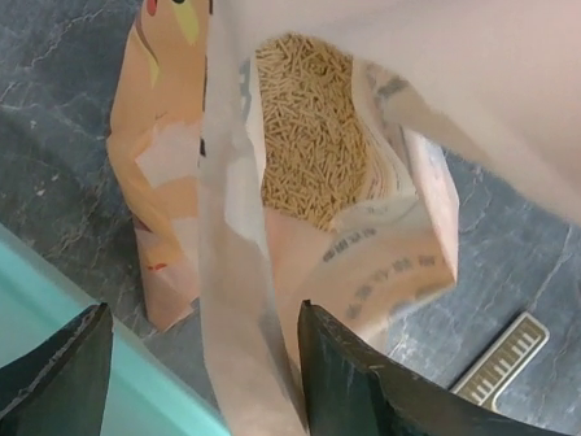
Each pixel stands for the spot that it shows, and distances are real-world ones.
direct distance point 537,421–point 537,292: 80 millimeters
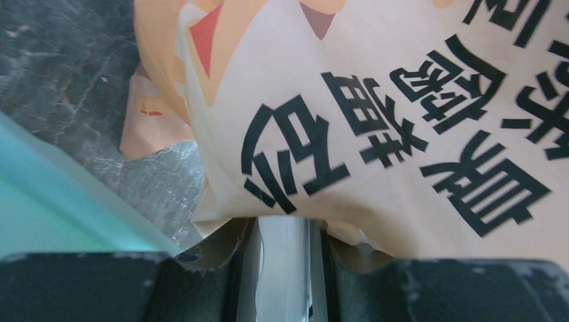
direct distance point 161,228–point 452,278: 237 millimeters
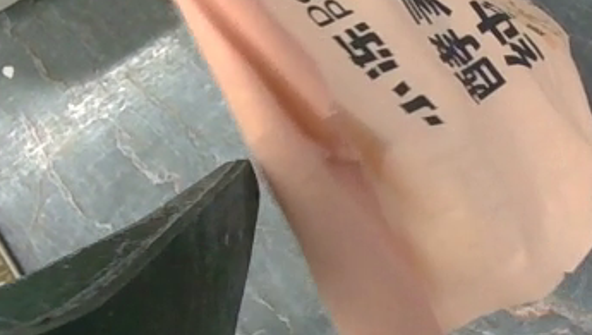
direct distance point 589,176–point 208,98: 258 millimeters
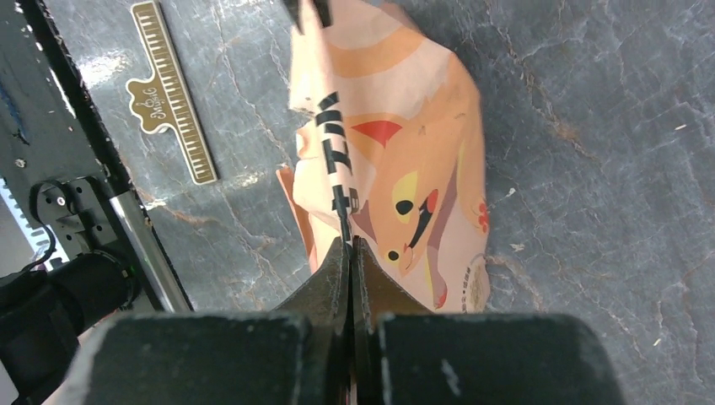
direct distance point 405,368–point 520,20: 281 millimeters
